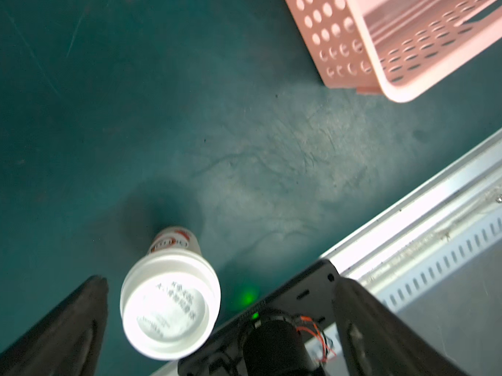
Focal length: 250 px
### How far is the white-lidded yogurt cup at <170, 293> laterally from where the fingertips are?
35 mm left

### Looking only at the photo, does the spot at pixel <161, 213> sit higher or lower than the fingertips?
higher

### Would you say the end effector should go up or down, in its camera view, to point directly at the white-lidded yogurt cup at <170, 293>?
down

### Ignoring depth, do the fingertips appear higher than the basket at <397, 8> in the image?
no

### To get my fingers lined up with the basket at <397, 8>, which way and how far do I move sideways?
163 mm right

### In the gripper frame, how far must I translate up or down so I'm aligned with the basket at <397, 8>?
98 mm up

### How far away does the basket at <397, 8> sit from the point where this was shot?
approx. 228 mm

